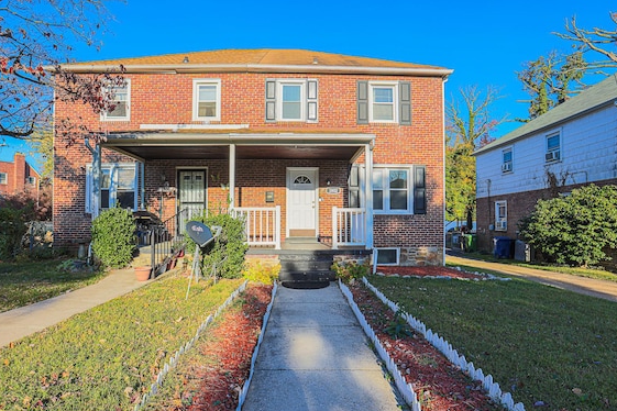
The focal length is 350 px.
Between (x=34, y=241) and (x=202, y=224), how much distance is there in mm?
7999

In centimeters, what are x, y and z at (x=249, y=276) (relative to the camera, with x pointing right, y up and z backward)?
(-126, -150, -726)

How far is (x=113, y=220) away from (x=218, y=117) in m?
4.36

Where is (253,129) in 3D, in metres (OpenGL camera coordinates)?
(-1.53, 2.12, -9.67)

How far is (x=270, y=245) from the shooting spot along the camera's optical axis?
893 centimetres

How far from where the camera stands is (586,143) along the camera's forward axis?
12467 millimetres

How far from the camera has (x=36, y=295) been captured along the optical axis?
238 inches

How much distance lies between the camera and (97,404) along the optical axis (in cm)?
251

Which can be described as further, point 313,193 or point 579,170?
point 579,170

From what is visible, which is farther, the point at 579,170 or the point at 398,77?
the point at 579,170

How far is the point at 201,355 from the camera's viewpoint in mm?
3330

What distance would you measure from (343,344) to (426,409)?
1573 millimetres

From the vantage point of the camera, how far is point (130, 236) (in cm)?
843

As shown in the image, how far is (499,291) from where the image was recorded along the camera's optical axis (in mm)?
6992

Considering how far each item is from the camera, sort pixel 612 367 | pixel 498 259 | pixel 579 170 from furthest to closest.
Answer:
pixel 498 259 → pixel 579 170 → pixel 612 367

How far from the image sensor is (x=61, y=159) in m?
10.4

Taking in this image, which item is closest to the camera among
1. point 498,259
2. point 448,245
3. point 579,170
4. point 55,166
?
point 55,166

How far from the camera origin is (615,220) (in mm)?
10851

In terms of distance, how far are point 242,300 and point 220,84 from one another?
25.0 ft

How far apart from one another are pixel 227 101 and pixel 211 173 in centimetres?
223

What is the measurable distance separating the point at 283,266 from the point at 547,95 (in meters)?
26.2

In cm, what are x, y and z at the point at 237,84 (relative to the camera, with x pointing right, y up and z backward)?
(-219, 372, -1071)

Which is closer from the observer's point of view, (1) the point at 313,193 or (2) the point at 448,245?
(1) the point at 313,193
